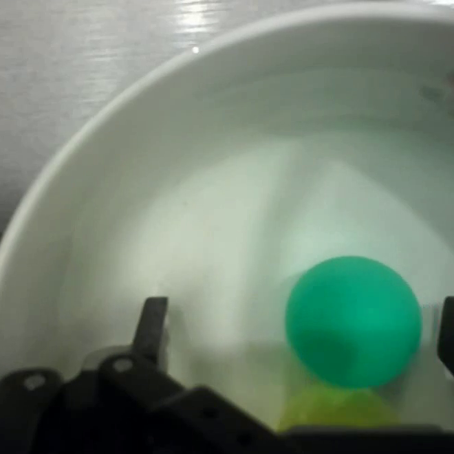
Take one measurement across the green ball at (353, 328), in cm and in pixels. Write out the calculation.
Physical size ~ 4.3 cm
Edges: (353, 256), (353, 387)
Size in the image = 387 - 256 = 131 px
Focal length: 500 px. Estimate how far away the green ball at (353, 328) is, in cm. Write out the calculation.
Distance = focal length * physical size / size in the image = 500 * 4.3 / 131 = 16.4 cm
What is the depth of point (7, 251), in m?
0.117
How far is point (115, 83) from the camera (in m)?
0.182
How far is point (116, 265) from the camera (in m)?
0.155
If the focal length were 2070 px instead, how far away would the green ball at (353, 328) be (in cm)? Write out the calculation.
Distance = focal length * physical size / size in the image = 2070 * 4.3 / 131 = 67.9 cm
